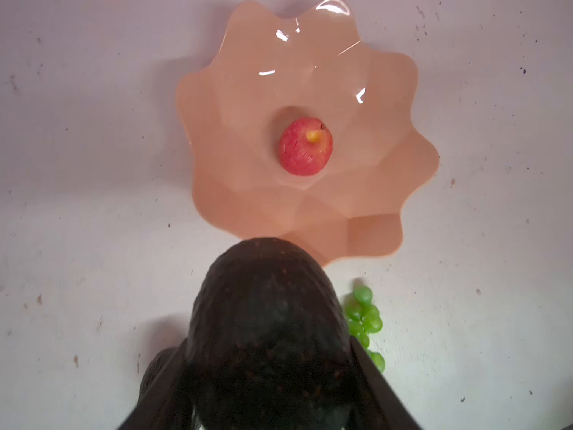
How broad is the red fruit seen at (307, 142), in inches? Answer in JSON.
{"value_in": 2.2}
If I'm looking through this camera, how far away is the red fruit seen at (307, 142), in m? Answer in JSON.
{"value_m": 0.260}
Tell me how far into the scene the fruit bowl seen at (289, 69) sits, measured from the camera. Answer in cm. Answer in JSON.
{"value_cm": 29.3}
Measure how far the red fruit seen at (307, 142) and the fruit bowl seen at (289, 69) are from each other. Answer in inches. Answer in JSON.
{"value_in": 3.7}
